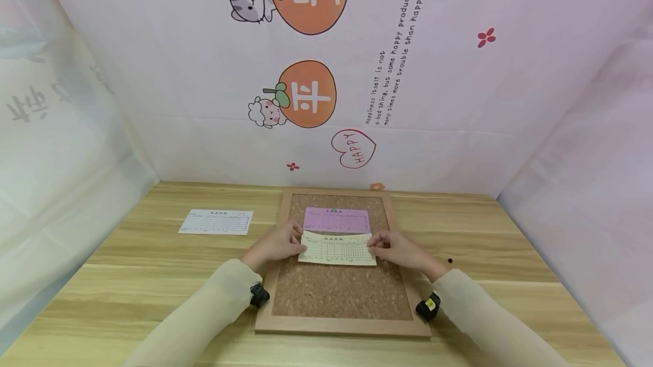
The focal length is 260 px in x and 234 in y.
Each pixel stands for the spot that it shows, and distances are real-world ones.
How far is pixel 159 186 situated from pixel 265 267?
0.457 meters

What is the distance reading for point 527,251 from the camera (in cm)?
61.7

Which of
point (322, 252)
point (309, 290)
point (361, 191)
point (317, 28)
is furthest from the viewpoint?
point (361, 191)

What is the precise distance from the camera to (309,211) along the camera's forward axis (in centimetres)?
66.2

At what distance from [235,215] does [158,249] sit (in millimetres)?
181

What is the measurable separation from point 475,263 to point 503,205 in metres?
0.287

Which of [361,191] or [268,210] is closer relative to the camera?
[268,210]

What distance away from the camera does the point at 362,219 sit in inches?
25.71

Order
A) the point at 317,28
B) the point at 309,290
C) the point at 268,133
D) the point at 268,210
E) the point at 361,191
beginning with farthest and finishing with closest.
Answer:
the point at 361,191
the point at 268,210
the point at 268,133
the point at 309,290
the point at 317,28

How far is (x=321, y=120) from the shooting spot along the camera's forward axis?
1.901ft

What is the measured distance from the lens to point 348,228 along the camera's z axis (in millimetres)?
626

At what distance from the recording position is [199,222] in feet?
2.059

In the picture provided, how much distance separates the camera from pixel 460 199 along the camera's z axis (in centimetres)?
76.2

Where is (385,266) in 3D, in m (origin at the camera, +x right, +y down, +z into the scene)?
(0.124, 0.194, 0.540)

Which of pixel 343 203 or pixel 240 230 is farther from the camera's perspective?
pixel 343 203

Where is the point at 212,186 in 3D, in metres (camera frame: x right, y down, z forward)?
(-0.340, 0.009, 0.754)

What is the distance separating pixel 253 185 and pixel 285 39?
1.463 ft

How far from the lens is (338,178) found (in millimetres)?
725

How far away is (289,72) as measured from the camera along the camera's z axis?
0.502 meters

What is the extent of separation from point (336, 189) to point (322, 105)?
286mm

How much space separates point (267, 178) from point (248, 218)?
14.5cm

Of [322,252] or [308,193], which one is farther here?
[308,193]

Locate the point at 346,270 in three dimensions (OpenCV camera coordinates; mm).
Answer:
(42, 201, 530)
